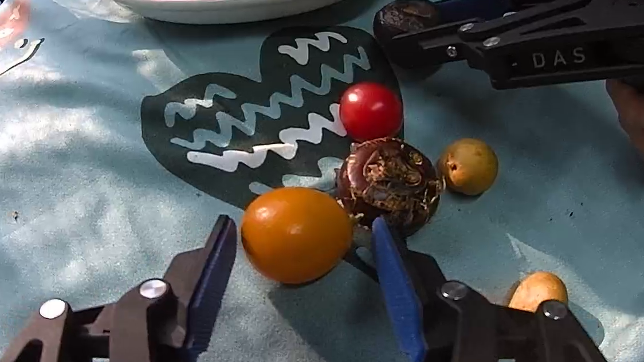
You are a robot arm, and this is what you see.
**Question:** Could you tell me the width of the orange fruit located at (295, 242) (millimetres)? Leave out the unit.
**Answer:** 39

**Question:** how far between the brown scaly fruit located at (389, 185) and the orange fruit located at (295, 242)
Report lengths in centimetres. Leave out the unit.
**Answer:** 4.4

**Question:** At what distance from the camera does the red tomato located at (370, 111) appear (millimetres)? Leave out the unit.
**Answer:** 154

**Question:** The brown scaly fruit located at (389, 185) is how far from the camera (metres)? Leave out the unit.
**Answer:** 0.130

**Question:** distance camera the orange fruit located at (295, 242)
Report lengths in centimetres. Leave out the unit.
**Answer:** 10.9

